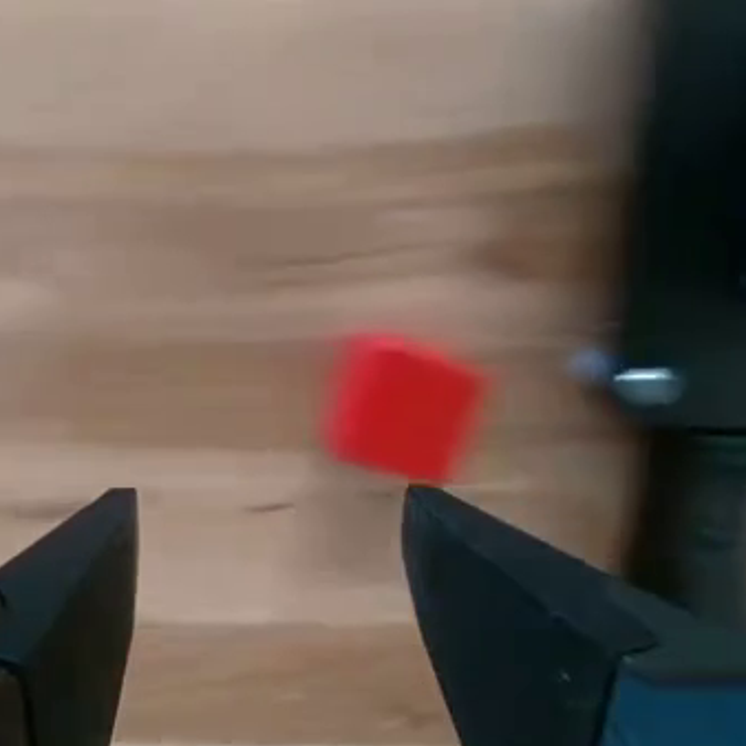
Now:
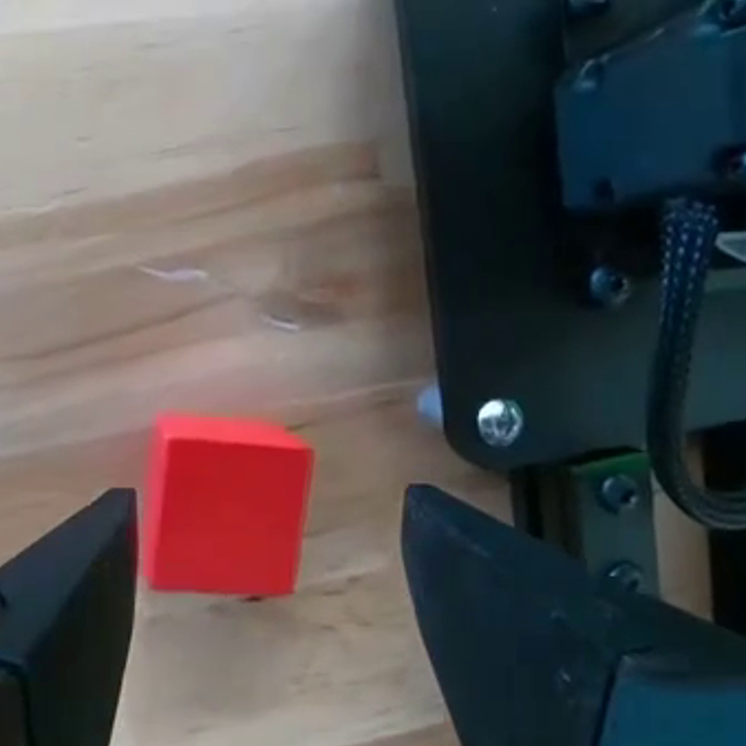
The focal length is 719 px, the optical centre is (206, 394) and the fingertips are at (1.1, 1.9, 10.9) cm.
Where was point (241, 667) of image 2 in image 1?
[377, 545]
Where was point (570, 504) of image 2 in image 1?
[695, 468]
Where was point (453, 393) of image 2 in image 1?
[623, 355]
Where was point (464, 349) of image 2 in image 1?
[639, 320]
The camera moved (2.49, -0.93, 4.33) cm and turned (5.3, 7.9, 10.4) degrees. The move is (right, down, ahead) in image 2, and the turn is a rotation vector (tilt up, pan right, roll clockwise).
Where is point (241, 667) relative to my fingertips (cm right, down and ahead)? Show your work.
Same point in image 1: (377, 545)
Lens distortion: small
Corrected for the turn = (377, 545) rotated by (-5.3, -7.9, -10.4) degrees = (308, 586)
Shift in y = 586 − 667 = -81 px
Pixels from centre = 586 − 394 = 192 px
Depth = (focal length × move down − pixels from centre × move ahead) ÷ shift = (719 × (-0.93) − 192 × 4.33) ÷ (-81) = (-668.67 − 831.36) ÷ (-81) = -1500.03 ÷ (-81) = 18.5 cm
Right of the camera = (x − centre x) × depth ÷ focal length = (241 − 206) × 18.5 ÷ 719 = 0.9 cm
Down from the camera = (y − centre y) × depth ÷ focal length = (667 − 394) × 18.5 ÷ 719 = 7.0 cm
Offset = (right, down, depth) − fingertips = (0.9, 7.0, 18.5) − (1.1, 1.9, 10.9) = (-0.2, 5.1, 7.6) cm
Between the fingers? no
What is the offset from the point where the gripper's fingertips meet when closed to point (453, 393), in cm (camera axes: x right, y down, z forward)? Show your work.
Same point in image 1: (623, 355)
Lens distortion: small, but the parallax is too slight for a reliable depth
Depth ≈ 15.7 cm
Right of the camera = (x − centre x) × depth ÷ focal length = (453 − 206) × 15.7 ÷ 719 = 5.4 cm
Down from the camera = (y − centre y) × depth ÷ focal length = (393 − 394) × 15.7 ÷ 719 = 0.0 cm
Offset = (right, down, depth) − fingertips = (5.4, 0.0, 15.7) − (1.1, 1.9, 10.9) = (4.3, -1.9, 4.8) cm
Between the fingers? no
